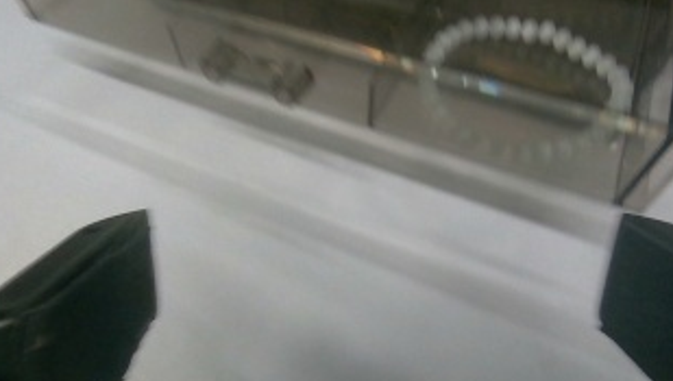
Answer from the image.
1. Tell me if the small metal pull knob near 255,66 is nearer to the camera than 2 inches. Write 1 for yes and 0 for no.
0
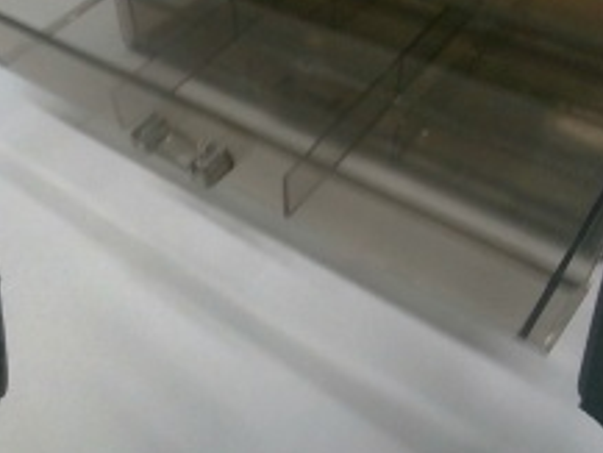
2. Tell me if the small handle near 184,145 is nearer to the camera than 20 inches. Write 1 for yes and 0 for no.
1
